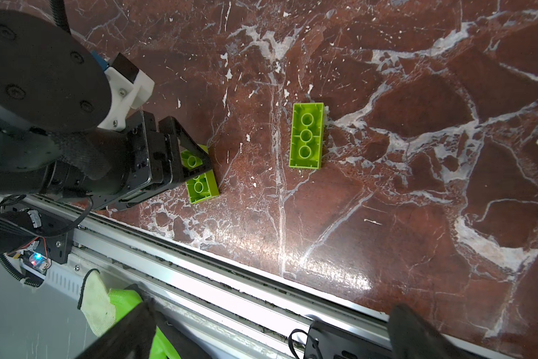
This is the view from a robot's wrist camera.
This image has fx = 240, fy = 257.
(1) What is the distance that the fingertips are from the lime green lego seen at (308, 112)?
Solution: 20.4 cm.
